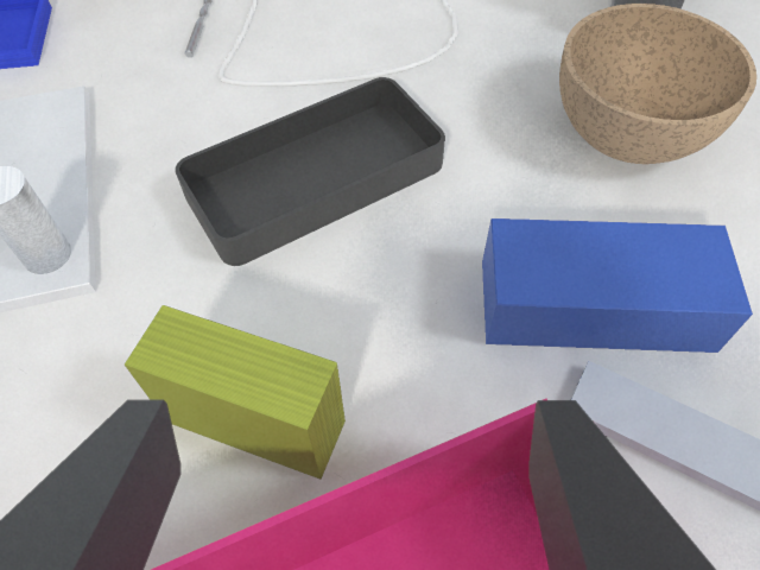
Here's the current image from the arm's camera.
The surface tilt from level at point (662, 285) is 0 degrees.
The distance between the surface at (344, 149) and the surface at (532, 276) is 15.1 centimeters.
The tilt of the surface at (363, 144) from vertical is 90 degrees.
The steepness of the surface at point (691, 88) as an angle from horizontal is 58 degrees.
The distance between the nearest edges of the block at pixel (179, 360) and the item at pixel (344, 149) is 6.1 centimeters.
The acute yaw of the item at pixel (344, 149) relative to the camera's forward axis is 59 degrees.
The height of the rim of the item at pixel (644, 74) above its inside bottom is 4.8 centimeters.
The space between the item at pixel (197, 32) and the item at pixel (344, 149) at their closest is 10.6 centimeters.
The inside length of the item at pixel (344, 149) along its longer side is 13.7 centimeters.
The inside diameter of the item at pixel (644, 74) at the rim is 9.5 centimeters.
